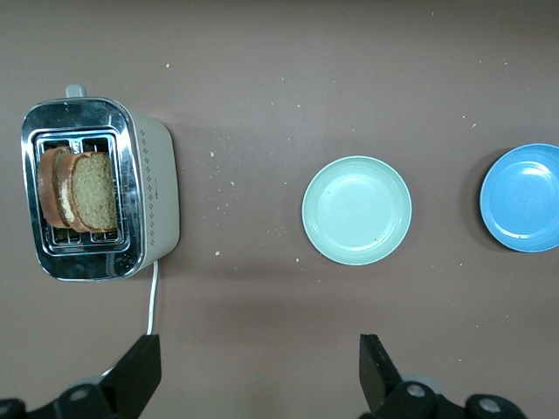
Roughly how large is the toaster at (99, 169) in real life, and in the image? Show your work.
Actual span ≈ 24.3 cm
Opposite edges: (90, 97), (113, 278)
Span in the image = √((113 - 90)² + (278 - 97)²) = 182 px
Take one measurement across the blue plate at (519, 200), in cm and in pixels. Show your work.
Actual span ≈ 19.0 cm
Opposite edges: (519, 147), (519, 250)
Span in the image = 250 - 147 = 103 px
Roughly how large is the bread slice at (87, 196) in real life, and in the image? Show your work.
Actual span ≈ 10.0 cm
Opposite edges: (82, 153), (91, 231)
Span in the image = √((91 - 82)² + (231 - 153)²) = 79 px
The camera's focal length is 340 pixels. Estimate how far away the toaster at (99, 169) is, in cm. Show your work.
Depth = focal length · actual span / span in the image = 340 · 24.3 / 182 = 45.4 cm
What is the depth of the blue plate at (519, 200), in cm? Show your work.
Depth = focal length · actual span / span in the image = 340 · 19.0 / 103 = 62.7 cm
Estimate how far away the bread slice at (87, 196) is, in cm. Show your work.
Depth = focal length · actual span / span in the image = 340 · 10.0 / 79 = 43.0 cm
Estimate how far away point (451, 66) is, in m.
0.608
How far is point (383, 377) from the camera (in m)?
0.114
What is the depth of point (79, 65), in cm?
60.7
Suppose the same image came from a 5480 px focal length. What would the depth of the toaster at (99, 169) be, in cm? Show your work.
Depth = focal length · actual span / span in the image = 5480 · 24.3 / 182 = 731.7 cm
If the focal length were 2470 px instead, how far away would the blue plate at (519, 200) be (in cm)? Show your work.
Depth = focal length · actual span / span in the image = 2470 · 19.0 / 103 = 455.6 cm
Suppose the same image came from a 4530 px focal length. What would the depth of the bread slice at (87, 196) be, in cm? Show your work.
Depth = focal length · actual span / span in the image = 4530 · 10.0 / 79 = 573.4 cm
